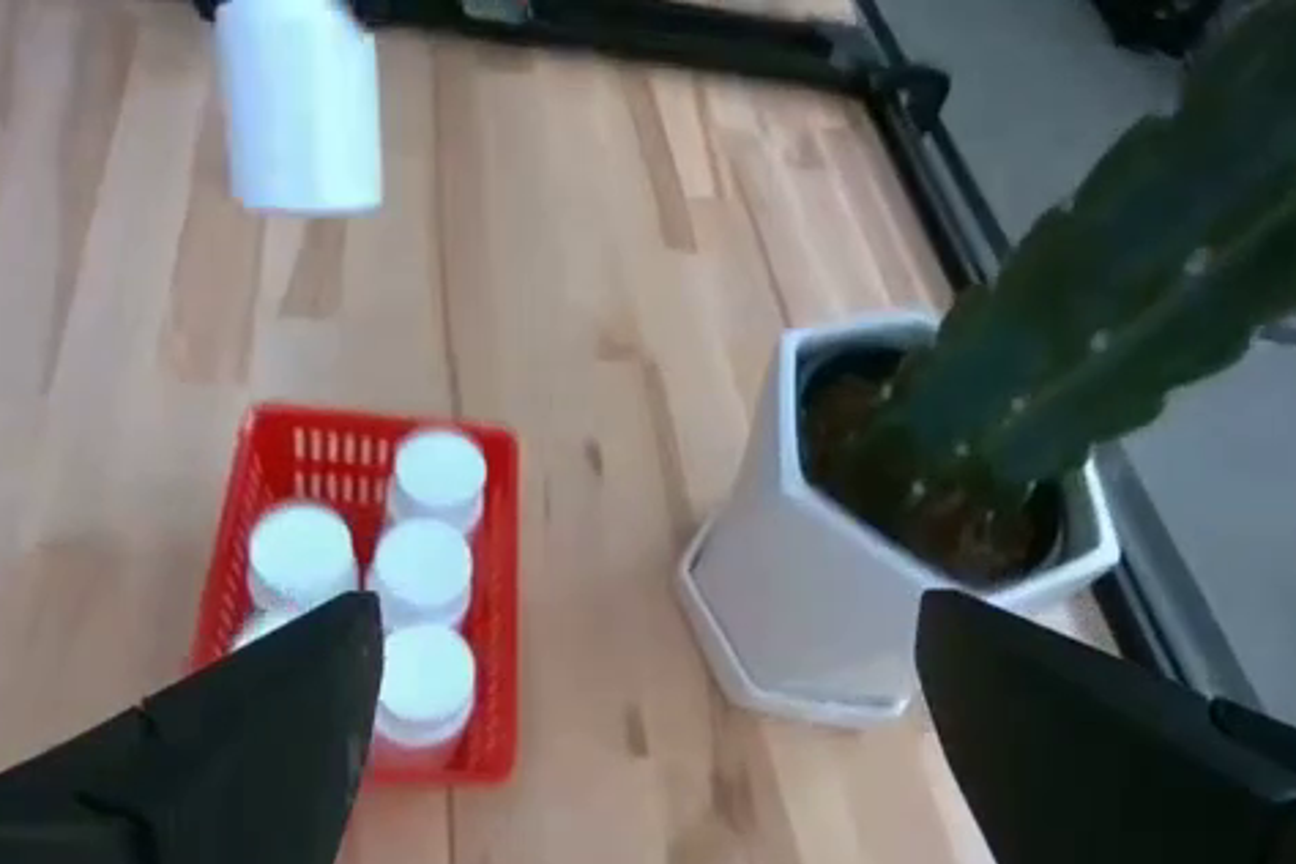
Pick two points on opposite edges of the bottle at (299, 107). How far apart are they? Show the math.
Real span ≈ 3.8 cm
Endpoints: (225, 110), (377, 104)
Span in pixels = √((377 − 225)² + (110 − 104)²) = 152 px
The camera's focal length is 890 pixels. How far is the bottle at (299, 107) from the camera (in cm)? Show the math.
Distance = focal length × real span ÷ span in pixels = 890 × 3.8 ÷ 152 = 22.2 cm
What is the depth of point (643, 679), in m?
0.401
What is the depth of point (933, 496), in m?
0.311
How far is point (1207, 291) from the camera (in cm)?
21.5
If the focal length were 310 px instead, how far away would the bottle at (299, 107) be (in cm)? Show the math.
Distance = focal length × real span ÷ span in pixels = 310 × 3.8 ÷ 152 = 7.8 cm
